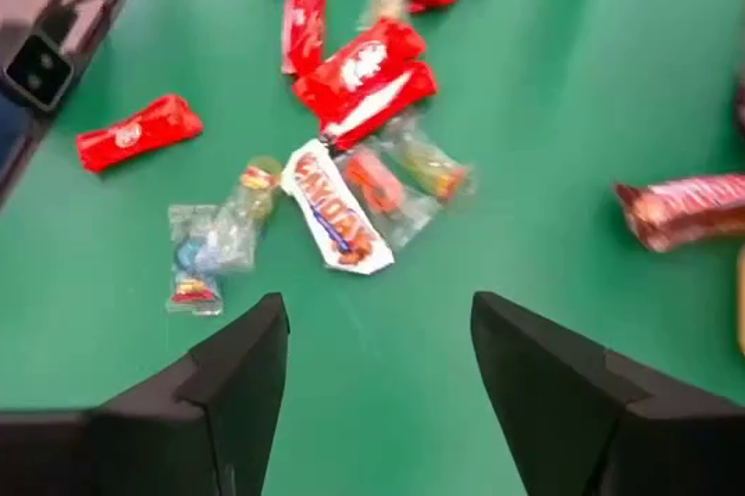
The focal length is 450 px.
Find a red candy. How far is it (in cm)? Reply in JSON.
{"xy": [164, 122], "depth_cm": 31.7}
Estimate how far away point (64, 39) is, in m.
0.34
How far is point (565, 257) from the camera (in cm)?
27.2
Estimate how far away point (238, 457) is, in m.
0.07
